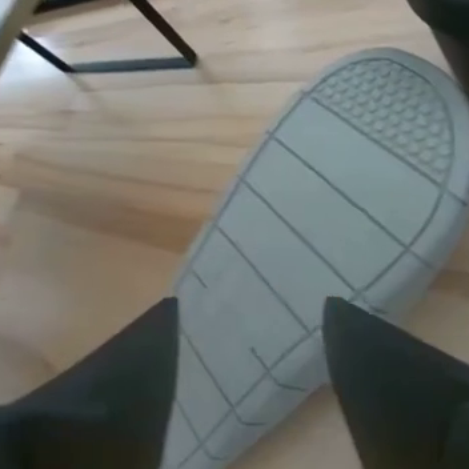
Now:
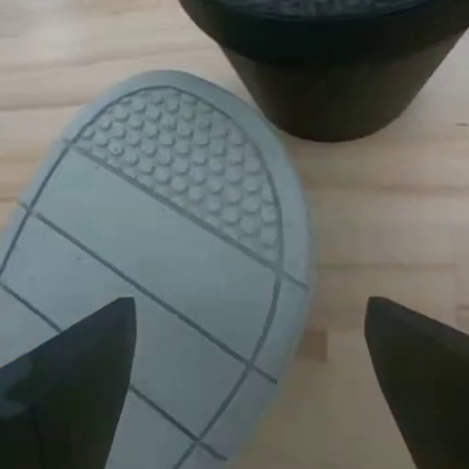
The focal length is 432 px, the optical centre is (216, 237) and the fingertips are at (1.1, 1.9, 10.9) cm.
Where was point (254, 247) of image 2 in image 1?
[428, 170]
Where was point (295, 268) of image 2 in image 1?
[457, 188]
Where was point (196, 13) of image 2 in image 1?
[414, 3]
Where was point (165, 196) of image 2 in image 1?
[368, 132]
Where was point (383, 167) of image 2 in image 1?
out of view
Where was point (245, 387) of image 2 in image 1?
[401, 263]
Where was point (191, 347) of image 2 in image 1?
[366, 231]
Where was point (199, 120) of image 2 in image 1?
[403, 82]
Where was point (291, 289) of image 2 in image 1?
[451, 202]
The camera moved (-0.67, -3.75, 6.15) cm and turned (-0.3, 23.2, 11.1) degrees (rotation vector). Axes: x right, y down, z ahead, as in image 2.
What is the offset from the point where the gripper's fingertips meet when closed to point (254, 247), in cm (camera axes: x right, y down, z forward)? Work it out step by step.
Same point in image 1: (428, 170)
Lens distortion: small
With the camera's turn undone = (428, 170) rotated by (0.3, -23.2, -11.1) degrees = (224, 154)
Shift in y = 154 - 247 = -93 px
Pixels from centre = 154 - 237 = -83 px
Depth = (focal length * move down - pixels from centre * move ahead) / shift = (432 * (-3.75) - (-83) * 6.15) / (-93) = (-1620 - (-510.45)) / (-93) = -1109.55 / (-93) = 11.9 cm
Right of the camera = (x - centre x) * depth / focal length = (254 - 216) * 11.9 / 432 = 1.0 cm
Down from the camera = (y - centre y) * depth / focal length = (247 - 237) * 11.9 / 432 = 0.3 cm
Offset = (right, down, depth) - fingertips = (1.0, 0.3, 11.9) - (1.1, 1.9, 10.9) = (-0.1, -1.6, 1.0) cm
Between the fingers? maybe
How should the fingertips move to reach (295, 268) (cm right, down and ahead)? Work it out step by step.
Same point in image 1: (457, 188)
Lens distortion: small
With the camera's turn undone = (457, 188) rotated by (0.3, -23.2, -11.1) degrees = (250, 167)
Shift in y = 167 - 268 = -101 px
Pixels from centre = 167 - 237 = -70 px
Depth = (focal length * move down - pixels from centre * move ahead) / shift = (432 * (-3.75) - (-70) * 6.15) / (-101) = (-1620 - (-430.5)) / (-101) = -1189.5 / (-101) = 11.8 cm
Right of the camera = (x - centre x) * depth / focal length = (295 - 216) * 11.8 / 432 = 2.2 cm
Down from the camera = (y - centre y) * depth / focal length = (268 - 237) * 11.8 / 432 = 0.8 cm
Offset = (right, down, depth) - fingertips = (2.2, 0.8, 11.8) - (1.1, 1.9, 10.9) = (1.1, -1.1, 0.9) cm
Between the fingers? maybe
